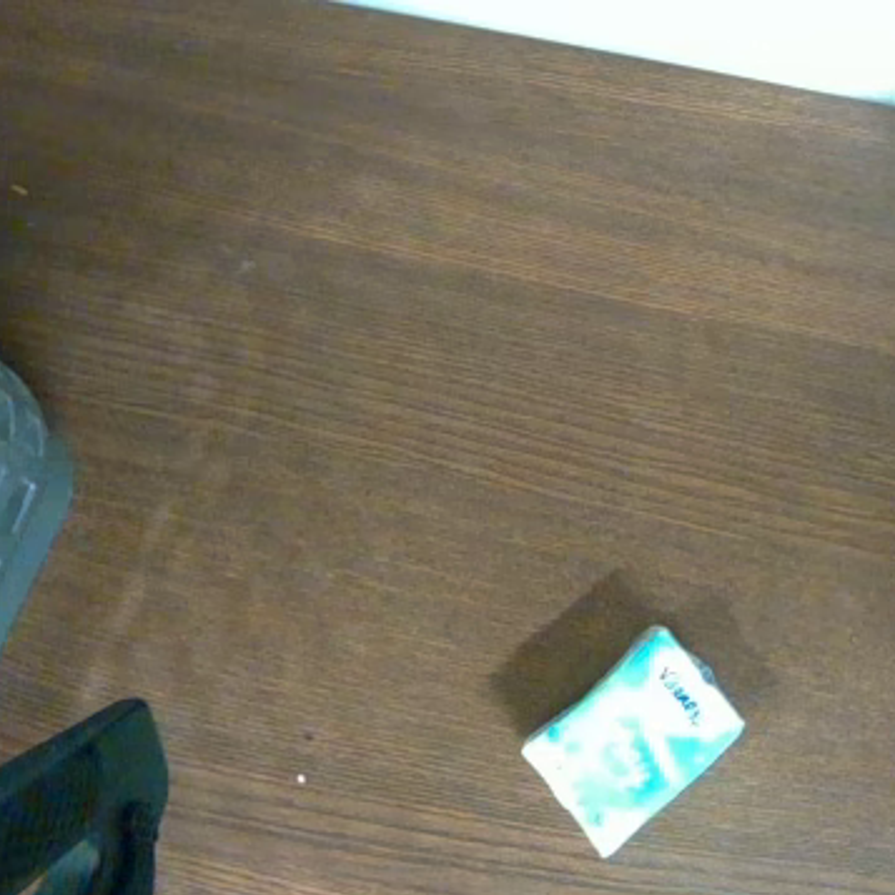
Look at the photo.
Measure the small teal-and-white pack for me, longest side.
Approx. 3.0 inches.
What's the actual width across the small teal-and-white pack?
Approx. 2.0 inches.
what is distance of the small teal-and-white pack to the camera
Approx. 12.5 inches.
